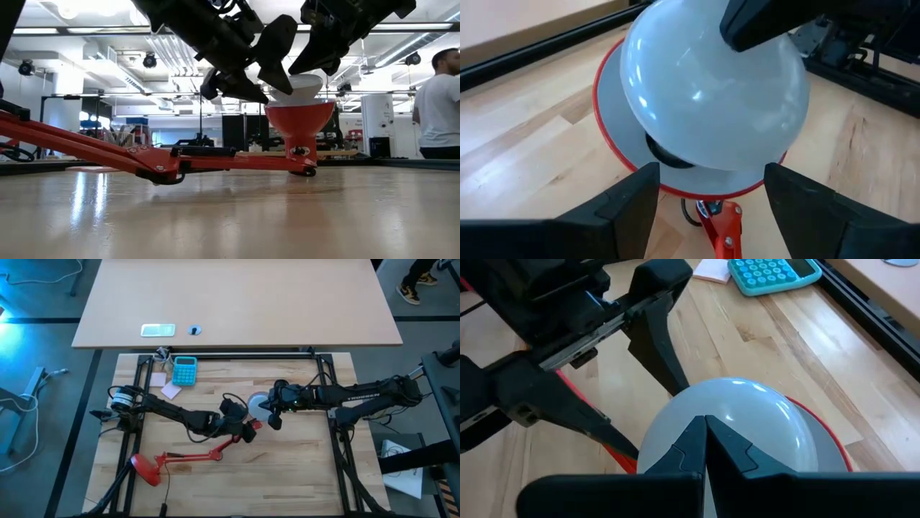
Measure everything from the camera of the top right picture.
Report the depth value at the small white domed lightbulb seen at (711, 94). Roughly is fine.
Estimated at 4 inches.
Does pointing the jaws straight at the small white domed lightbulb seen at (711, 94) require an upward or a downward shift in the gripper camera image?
I'd say up.
